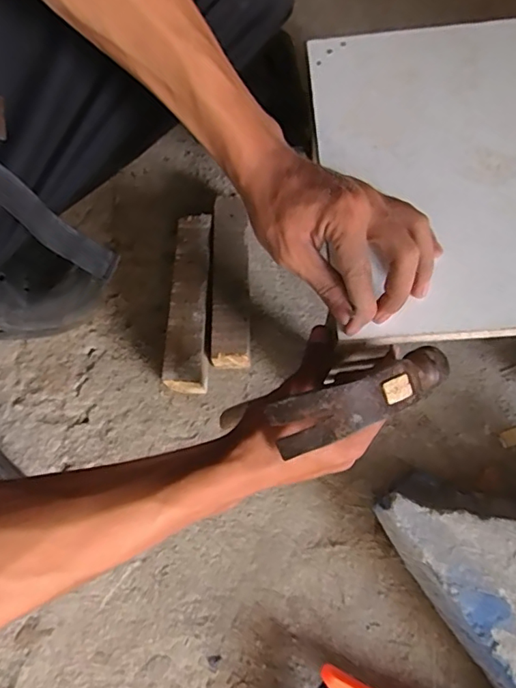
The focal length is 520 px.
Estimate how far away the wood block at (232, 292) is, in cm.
57.9
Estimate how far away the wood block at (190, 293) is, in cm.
57.4
